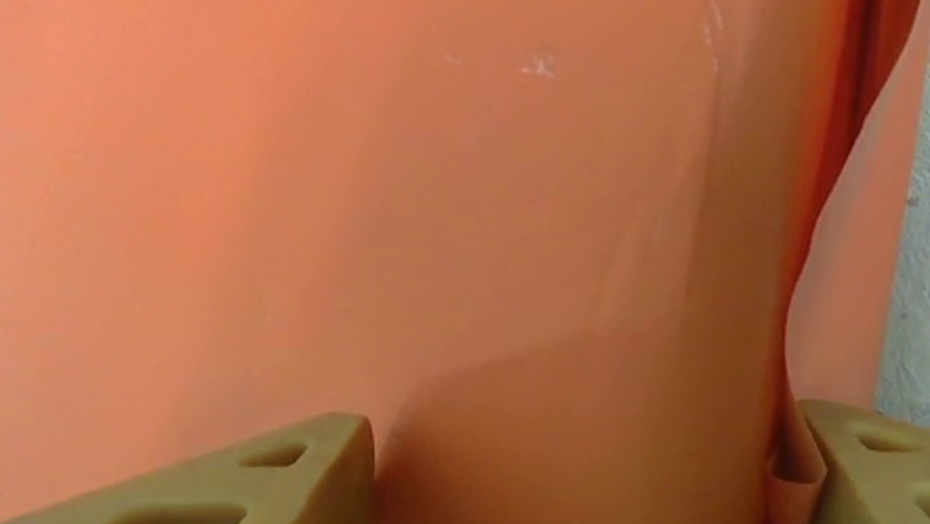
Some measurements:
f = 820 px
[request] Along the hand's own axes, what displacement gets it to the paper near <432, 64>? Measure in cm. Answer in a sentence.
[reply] That's 1.7 cm to the left, 3.8 cm up and 2.0 cm forward.
